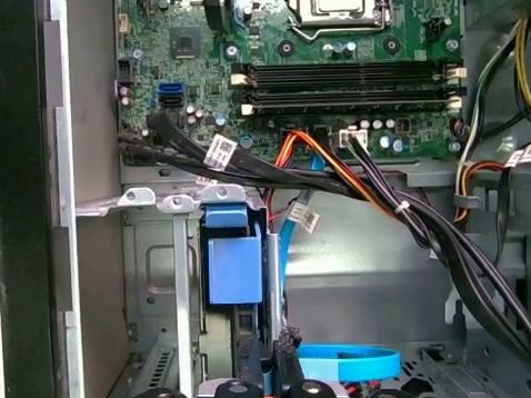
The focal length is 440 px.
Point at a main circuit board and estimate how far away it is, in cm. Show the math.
Position in the image: (179, 66)
Opposite edges: (118, 36), (459, 36)
Size in pixels = 459 - 118 = 341 px
True size ≈ 24.4 cm
Distance from the camera = focal length * true size / size in pixels = 440 * 24.4 / 341 = 31.5 cm
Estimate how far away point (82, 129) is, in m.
0.23
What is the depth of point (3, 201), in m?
0.16
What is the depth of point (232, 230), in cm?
17.8
